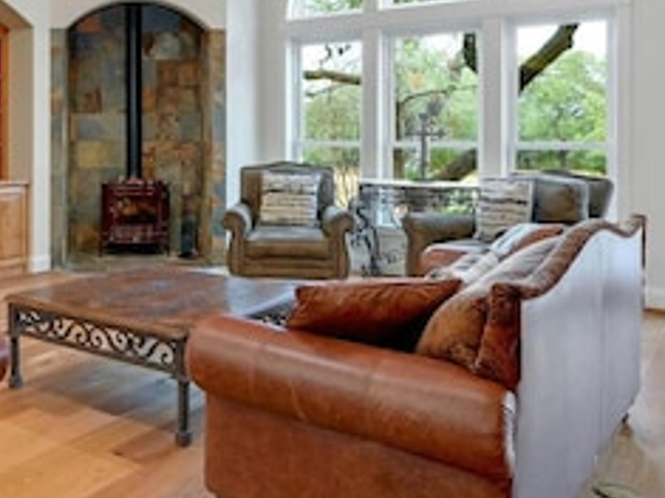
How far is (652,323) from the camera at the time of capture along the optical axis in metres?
5.52

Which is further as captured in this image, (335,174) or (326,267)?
(335,174)

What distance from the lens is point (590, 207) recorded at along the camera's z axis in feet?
17.9

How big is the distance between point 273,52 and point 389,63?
1021 mm

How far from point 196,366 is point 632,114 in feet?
14.3

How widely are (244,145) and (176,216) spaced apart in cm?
98

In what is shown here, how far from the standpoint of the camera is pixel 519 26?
6.06 meters

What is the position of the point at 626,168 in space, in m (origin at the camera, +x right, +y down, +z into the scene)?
(1.90, -0.60, 5.85)

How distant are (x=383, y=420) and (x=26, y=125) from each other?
5.00m

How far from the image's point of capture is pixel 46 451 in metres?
2.85

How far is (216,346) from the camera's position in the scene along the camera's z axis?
2292mm

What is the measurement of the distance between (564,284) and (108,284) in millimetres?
2146

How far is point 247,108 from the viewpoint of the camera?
22.2ft

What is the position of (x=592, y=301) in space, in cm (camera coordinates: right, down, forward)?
(76, 13, 273)

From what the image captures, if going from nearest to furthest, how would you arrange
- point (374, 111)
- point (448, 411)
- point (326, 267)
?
1. point (448, 411)
2. point (326, 267)
3. point (374, 111)

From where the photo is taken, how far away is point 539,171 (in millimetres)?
6177

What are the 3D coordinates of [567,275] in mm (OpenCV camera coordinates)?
(591, 50, 2323)

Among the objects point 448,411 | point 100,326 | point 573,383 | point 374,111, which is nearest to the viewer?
point 448,411

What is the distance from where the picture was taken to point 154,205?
6.87m

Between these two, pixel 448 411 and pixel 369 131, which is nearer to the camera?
pixel 448 411

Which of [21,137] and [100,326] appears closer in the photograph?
[100,326]

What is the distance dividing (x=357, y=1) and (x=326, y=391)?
16.6 ft

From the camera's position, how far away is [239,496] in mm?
2409
